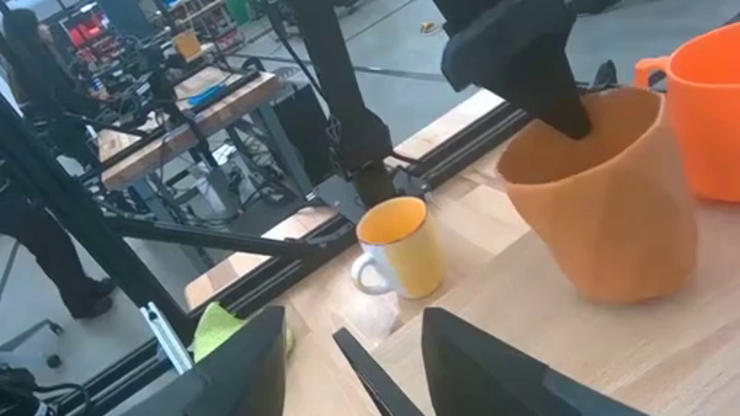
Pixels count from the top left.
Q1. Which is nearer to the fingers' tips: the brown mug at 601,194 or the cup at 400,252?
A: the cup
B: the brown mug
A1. B: the brown mug

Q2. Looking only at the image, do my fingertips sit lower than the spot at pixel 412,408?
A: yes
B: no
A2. B: no

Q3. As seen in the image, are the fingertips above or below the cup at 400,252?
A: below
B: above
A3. A: below

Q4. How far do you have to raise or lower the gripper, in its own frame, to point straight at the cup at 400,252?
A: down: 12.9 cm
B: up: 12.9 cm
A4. A: down: 12.9 cm

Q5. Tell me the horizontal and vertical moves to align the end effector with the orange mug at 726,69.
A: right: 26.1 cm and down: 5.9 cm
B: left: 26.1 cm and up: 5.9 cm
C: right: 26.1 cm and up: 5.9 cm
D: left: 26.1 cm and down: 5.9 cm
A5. C: right: 26.1 cm and up: 5.9 cm

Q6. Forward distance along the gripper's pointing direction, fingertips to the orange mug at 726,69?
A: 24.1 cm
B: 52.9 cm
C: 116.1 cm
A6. A: 24.1 cm

